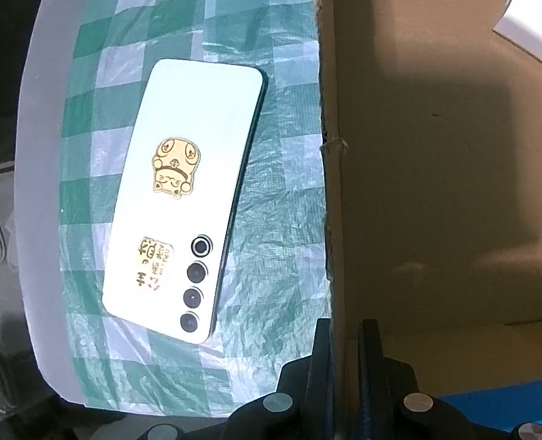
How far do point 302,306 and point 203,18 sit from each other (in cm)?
18.7

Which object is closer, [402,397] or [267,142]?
[402,397]

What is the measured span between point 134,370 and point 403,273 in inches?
7.00

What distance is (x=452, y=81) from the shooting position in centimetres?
18.4

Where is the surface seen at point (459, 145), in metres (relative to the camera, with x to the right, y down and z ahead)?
(0.102, -0.042, 0.183)

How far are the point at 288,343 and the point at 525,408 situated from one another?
13.5 cm

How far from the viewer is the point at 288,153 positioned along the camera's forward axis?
202 millimetres

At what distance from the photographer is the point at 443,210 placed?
18.5cm

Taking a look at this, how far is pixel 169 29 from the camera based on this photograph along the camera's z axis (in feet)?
0.712

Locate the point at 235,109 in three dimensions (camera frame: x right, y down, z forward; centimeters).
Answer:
(-2.1, -6.2, 20.4)

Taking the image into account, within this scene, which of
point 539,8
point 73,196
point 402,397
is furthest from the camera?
point 73,196

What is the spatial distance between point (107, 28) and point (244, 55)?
0.373 feet

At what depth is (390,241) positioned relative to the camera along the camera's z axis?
190 mm

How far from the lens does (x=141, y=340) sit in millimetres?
217

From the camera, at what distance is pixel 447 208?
0.605 ft

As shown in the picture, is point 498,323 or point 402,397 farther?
point 498,323

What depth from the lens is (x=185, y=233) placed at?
0.208 meters

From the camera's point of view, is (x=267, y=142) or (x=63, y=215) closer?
(x=267, y=142)

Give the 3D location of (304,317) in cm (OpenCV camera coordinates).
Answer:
(1.7, 5.4, 20.0)

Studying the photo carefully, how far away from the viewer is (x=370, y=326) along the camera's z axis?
11.4cm

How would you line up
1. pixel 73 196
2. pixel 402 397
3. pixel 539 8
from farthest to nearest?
pixel 73 196, pixel 539 8, pixel 402 397

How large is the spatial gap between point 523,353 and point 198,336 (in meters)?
0.173

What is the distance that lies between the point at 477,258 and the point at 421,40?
0.430 feet
